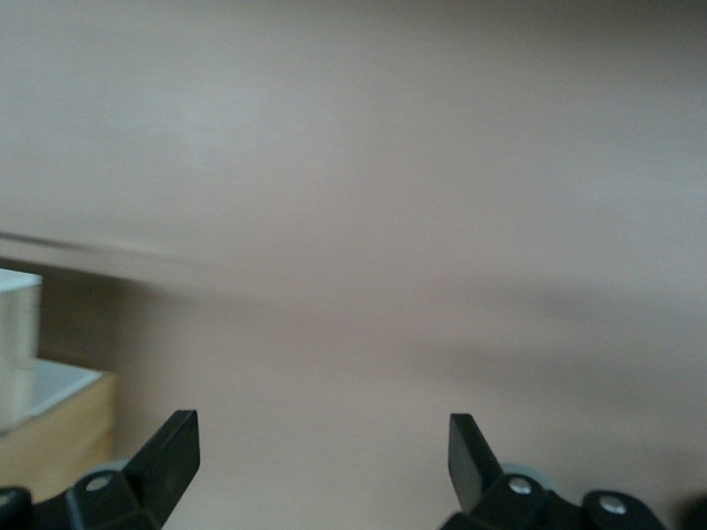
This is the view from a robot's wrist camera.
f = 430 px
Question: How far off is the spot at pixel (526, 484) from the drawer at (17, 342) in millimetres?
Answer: 464 mm.

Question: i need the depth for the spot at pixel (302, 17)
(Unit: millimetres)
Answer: 439 mm.

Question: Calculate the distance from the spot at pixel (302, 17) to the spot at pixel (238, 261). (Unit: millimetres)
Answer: 269 mm.

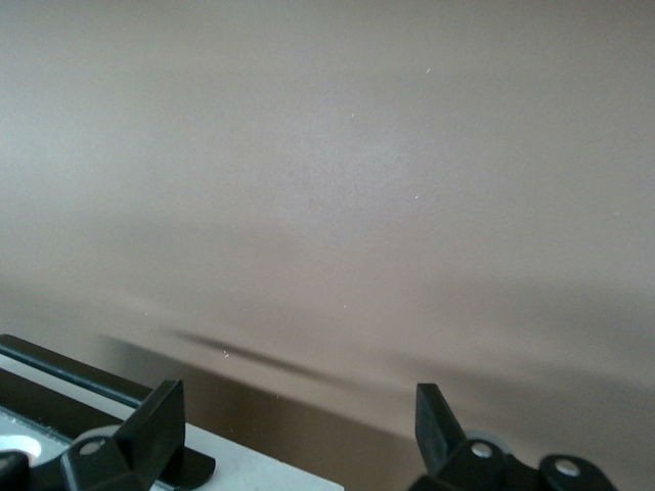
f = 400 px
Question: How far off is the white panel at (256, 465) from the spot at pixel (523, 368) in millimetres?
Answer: 186 mm.

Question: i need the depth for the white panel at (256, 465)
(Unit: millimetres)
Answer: 208 mm.

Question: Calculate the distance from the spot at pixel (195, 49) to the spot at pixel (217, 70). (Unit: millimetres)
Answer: 30 mm.

